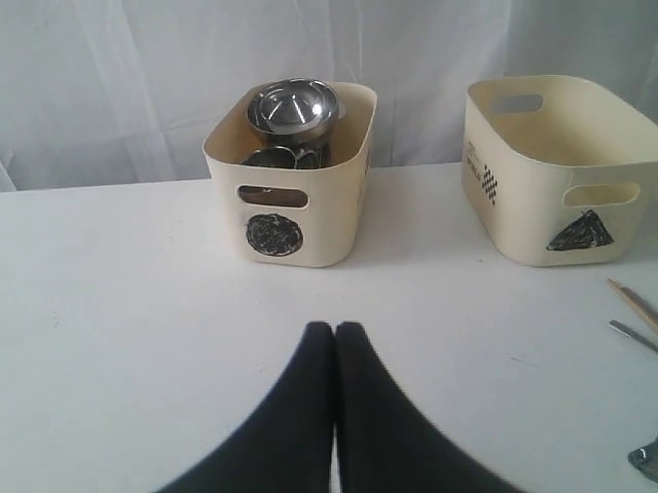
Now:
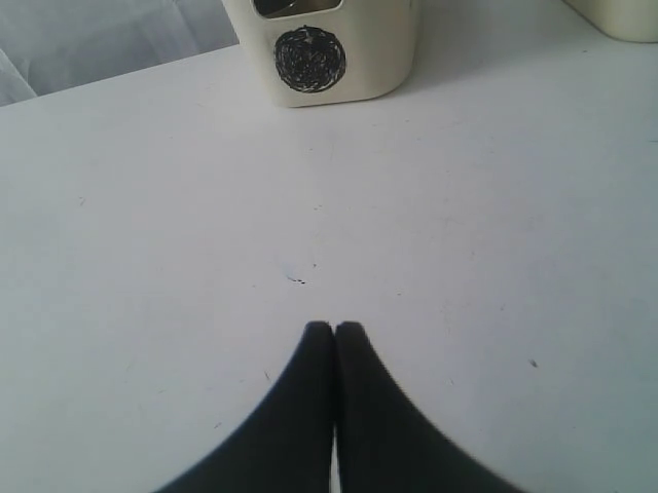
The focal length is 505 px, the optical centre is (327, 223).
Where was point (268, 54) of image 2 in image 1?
[241, 224]
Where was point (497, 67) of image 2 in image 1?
[417, 258]
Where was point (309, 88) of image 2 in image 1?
[270, 253]
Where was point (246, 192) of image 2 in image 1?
[206, 344]
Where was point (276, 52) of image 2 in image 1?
[247, 225]
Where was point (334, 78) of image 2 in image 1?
[291, 250]
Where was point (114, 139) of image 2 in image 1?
[90, 259]
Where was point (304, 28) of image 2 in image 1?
[274, 215]
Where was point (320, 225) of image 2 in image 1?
[264, 391]
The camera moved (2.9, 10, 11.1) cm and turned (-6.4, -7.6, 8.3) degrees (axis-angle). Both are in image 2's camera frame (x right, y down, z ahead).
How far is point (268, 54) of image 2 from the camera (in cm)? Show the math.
In image 1: (241, 224)
Lens distortion: small
Without the rotation = (241, 224) rotated by (6.4, 7.6, -8.3) degrees = (305, 175)
Parallax in y = 175 − 54 = 121 px
Pixels from centre = 175 − 223 = -48 px
Depth = (focal length × move down − pixels from centre × move ahead) / parallax = (505 × 10 − (-48) × 11.1) / 121 = (5050 − (-532.8)) / 121 = 5582.8 / 121 = 46.1 cm
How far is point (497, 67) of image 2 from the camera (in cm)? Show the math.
In image 1: (417, 258)
Lens distortion: small
Without the rotation = (417, 258) rotated by (6.4, 7.6, -8.3) degrees = (488, 183)
Parallax in y = 183 − 67 = 116 px
Pixels from centre = 183 − 223 = -40 px
Depth = (focal length × move down − pixels from centre × move ahead) / parallax = (505 × 10 − (-40) × 11.1) / 116 = (5050 − (-444)) / 116 = 5494 / 116 = 47.4 cm
